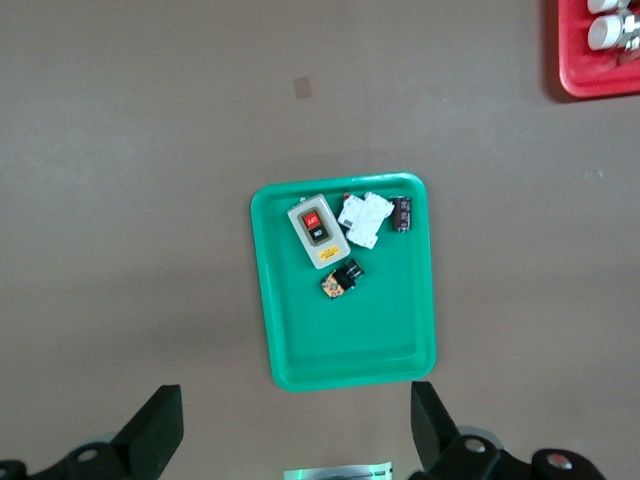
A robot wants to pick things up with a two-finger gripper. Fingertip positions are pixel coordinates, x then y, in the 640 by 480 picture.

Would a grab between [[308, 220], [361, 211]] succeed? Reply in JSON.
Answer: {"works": false, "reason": "finger_hits_object"}

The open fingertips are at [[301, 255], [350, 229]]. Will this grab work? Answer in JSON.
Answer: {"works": true}

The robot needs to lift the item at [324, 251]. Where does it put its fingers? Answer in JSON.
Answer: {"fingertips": [[295, 241], [343, 217]]}

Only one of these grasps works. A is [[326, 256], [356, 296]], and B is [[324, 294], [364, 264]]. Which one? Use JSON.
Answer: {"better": "B", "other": "blocked"}

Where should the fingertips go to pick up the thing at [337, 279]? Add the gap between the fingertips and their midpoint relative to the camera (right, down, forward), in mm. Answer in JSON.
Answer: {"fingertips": [[321, 295], [361, 257]], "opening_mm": 89, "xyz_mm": [29, 51, 615]}

